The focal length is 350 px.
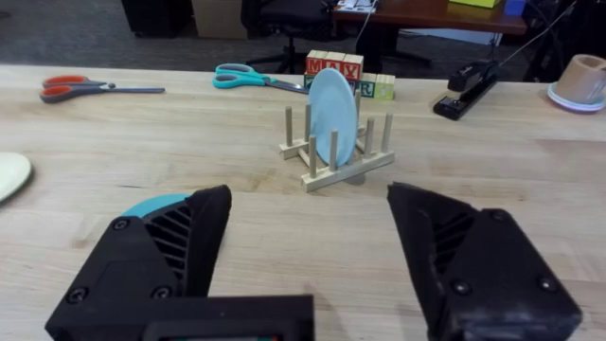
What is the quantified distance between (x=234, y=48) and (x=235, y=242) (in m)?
2.90

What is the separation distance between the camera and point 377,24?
4.280 ft

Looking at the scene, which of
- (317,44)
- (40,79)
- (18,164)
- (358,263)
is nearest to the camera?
(358,263)

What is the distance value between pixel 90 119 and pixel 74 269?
0.922 feet

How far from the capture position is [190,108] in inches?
21.71

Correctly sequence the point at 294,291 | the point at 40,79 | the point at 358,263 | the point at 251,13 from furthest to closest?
the point at 251,13 > the point at 40,79 > the point at 358,263 > the point at 294,291

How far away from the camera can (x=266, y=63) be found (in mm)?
2689

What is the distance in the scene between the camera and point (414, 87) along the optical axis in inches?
23.98

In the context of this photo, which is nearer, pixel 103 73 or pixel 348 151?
pixel 348 151

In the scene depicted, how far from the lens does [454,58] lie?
2.81m

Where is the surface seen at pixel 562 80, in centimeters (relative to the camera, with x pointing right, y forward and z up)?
(40.7, 55.1, 13.5)

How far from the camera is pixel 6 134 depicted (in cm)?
49.4

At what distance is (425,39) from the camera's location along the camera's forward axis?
3105mm

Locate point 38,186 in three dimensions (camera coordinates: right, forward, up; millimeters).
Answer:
(-321, 413, -24)

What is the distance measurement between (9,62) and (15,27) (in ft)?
3.05

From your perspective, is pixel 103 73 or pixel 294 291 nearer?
pixel 294 291

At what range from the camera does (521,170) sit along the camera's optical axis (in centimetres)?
43.7

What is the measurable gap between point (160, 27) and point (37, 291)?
3.31 m

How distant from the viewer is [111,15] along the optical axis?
3.68 metres

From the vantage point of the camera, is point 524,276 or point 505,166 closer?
point 524,276

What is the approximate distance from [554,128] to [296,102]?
0.39 meters

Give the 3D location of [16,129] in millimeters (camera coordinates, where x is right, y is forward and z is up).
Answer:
(-425, 505, 53)

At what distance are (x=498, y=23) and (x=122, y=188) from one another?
1.31 m
